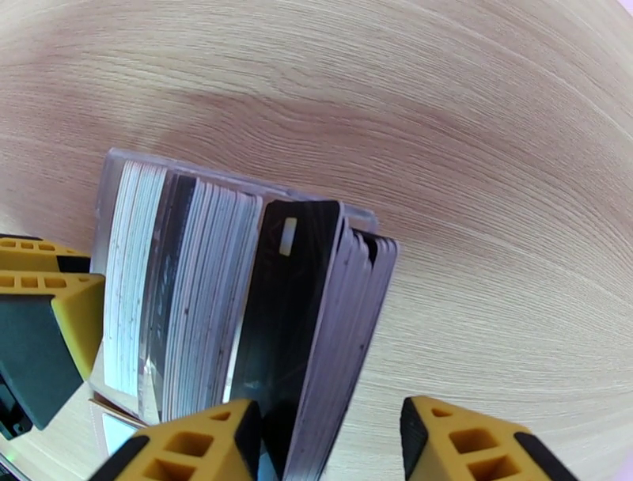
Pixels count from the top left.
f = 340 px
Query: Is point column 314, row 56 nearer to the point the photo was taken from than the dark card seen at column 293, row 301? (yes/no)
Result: No
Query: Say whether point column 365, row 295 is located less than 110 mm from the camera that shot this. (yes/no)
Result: Yes
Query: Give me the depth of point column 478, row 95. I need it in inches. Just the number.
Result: 5.9
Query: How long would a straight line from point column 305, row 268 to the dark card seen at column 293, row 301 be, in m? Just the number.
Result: 0.009
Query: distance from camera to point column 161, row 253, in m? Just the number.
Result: 0.095
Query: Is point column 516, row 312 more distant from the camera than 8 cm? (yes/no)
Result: Yes
